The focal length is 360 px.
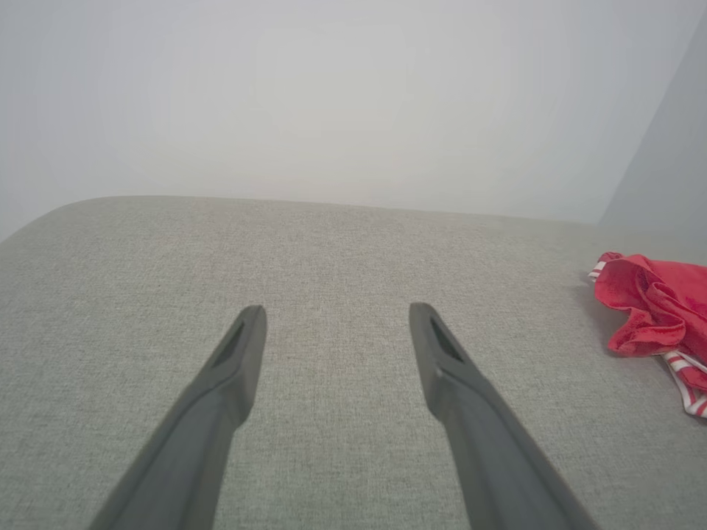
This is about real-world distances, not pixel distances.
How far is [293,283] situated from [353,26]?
1.498ft

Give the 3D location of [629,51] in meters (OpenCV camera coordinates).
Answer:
(0.484, -0.375, 0.604)

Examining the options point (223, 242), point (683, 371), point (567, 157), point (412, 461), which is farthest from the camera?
point (567, 157)

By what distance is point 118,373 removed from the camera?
232mm

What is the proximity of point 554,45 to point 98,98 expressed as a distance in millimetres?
775

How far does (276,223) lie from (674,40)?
0.762 metres

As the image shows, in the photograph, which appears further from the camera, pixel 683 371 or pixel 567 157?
pixel 567 157

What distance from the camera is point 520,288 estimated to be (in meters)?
0.344

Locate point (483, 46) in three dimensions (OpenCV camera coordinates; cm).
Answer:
(21.6, -36.5, 58.0)

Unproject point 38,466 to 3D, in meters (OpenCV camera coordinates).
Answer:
(-0.169, 0.109, 0.182)

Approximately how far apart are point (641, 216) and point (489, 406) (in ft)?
3.157

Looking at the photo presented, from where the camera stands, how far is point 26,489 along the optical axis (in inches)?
6.80

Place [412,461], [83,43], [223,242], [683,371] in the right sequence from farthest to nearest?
[83,43], [223,242], [683,371], [412,461]

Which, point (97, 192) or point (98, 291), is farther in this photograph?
point (97, 192)

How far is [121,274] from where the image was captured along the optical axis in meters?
0.317

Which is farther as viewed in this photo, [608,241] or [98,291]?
[608,241]

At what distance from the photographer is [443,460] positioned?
213 mm

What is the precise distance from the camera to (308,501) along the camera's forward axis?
0.621 feet

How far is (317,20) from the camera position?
53.6 centimetres

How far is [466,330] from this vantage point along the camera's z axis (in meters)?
0.291

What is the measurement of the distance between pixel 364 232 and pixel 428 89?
1.160 feet

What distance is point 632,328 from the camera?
28.2 cm

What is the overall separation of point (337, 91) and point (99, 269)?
45.8cm
